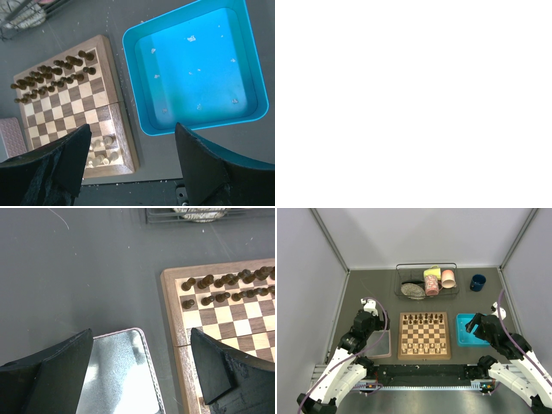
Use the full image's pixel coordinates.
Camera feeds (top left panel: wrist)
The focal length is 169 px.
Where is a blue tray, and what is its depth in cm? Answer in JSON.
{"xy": [193, 68], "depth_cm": 29.7}
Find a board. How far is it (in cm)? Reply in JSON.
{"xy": [124, 128], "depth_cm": 33.1}
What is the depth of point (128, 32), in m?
0.28
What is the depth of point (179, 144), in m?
0.14
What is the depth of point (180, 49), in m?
0.30
